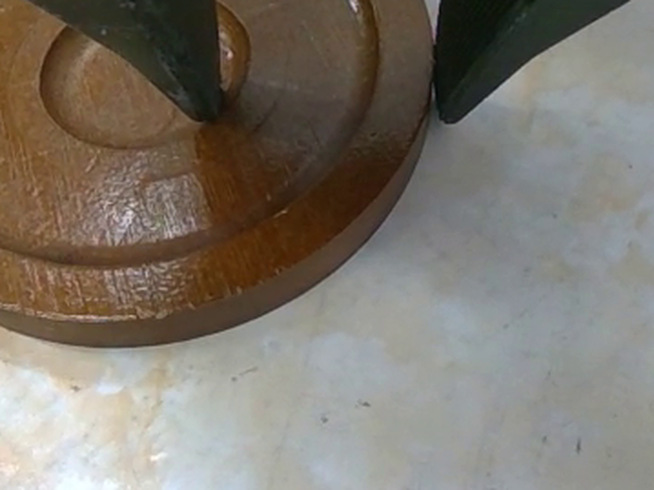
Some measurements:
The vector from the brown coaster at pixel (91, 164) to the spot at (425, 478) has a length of 3.0 in.
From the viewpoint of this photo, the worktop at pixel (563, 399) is 4.9 in away.
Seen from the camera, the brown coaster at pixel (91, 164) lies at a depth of 5.5 in.
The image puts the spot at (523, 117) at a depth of 5.9 in.
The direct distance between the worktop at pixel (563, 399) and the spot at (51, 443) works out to 3.1 in.
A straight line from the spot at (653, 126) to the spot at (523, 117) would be 1.0 in long.
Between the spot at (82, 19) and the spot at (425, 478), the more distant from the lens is the spot at (425, 478).
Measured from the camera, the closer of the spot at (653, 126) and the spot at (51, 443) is the spot at (51, 443).
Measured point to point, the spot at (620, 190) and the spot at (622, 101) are 0.8 in apart.
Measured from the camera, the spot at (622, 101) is 5.9 in away.
